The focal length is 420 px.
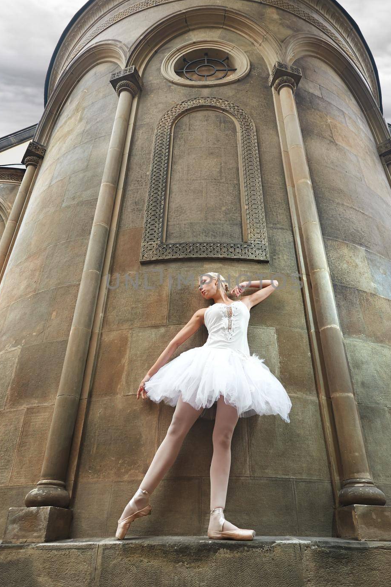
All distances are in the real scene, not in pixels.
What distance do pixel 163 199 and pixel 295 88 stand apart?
3.92 metres

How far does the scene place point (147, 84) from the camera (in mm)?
8688

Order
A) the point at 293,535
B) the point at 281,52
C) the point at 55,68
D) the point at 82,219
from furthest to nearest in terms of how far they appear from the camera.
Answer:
the point at 55,68
the point at 281,52
the point at 82,219
the point at 293,535

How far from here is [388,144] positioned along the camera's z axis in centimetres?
976

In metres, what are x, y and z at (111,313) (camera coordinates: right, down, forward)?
(-1.14, 0.28, 5.82)

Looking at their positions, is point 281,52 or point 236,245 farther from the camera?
point 281,52

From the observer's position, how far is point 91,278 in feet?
19.7

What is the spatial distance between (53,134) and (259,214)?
20.9 ft

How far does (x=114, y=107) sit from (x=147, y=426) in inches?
262

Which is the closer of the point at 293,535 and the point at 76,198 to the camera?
the point at 293,535

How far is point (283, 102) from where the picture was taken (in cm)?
807

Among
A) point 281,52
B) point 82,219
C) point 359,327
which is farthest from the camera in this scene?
point 281,52

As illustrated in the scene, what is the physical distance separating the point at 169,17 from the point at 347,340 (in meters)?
8.39

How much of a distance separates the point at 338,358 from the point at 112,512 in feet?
10.2

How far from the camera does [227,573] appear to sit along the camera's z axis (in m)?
3.37

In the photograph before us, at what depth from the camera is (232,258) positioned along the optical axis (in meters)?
6.08

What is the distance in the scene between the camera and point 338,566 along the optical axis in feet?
11.1

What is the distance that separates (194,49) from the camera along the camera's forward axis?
30.7 ft

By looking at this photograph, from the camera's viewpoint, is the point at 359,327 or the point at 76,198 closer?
the point at 359,327

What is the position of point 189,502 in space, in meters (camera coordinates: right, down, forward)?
(-0.06, 2.18, 4.50)

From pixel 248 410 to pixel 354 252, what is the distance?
3.44 m

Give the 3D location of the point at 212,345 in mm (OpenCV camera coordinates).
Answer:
(187, 576, 4770)

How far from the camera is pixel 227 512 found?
174 inches
